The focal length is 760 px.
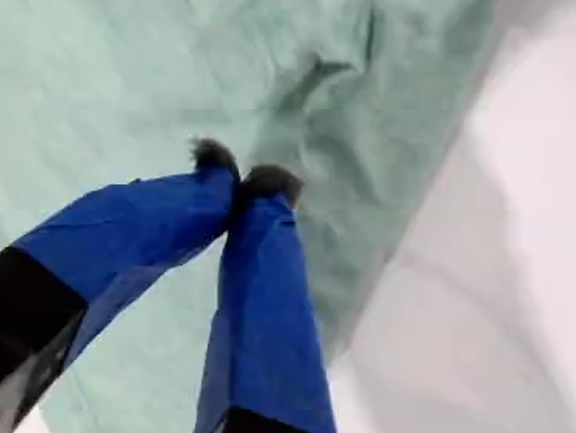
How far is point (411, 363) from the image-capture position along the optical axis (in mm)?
277

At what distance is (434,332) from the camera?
0.891 feet

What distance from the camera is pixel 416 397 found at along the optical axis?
10.92 inches

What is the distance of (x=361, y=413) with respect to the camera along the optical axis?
286 mm

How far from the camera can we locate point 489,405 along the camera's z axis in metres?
0.265

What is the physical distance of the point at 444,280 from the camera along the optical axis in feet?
0.880

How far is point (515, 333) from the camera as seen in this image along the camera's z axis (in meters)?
0.258
